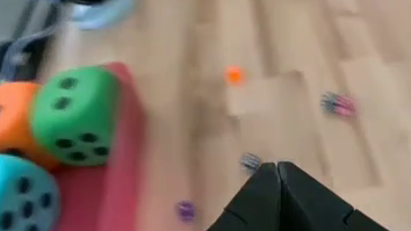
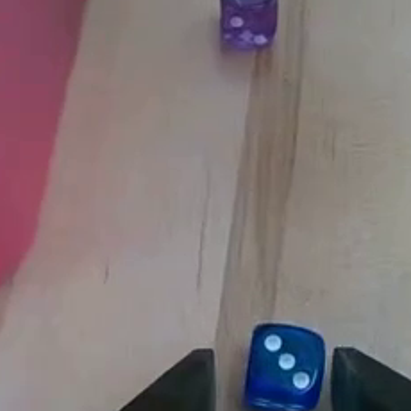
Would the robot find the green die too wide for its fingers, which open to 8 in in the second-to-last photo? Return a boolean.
False
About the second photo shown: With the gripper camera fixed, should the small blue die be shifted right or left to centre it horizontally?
left
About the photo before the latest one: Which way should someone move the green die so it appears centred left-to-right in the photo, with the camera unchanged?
right
